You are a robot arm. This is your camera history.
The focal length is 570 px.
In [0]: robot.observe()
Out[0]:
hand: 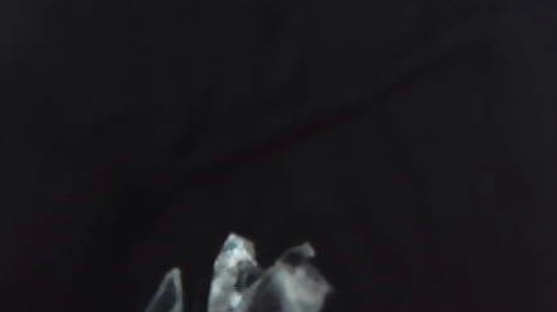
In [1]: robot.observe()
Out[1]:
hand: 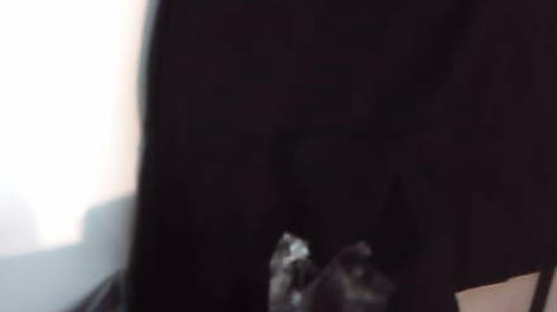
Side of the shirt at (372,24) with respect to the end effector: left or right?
Looks like right.

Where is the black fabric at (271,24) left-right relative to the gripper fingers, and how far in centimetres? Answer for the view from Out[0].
Best guess: 1.9 cm to the right.

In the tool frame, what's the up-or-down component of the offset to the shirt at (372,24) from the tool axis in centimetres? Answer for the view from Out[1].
Roughly 1.9 cm up.

